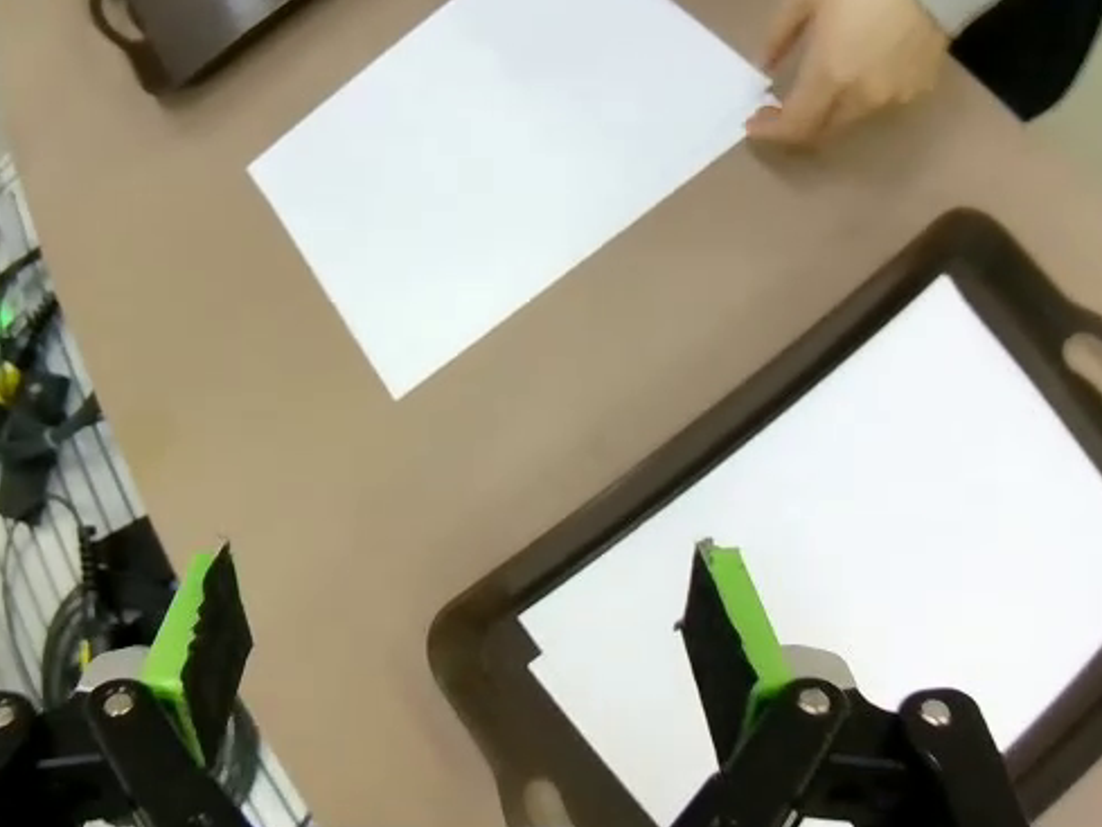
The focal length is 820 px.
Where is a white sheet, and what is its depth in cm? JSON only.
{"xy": [560, 98], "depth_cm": 50.6}
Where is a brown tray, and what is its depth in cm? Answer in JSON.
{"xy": [481, 650], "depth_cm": 41.0}
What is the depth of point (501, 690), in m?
0.400
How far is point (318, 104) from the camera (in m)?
0.561
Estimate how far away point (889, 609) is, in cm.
35.8
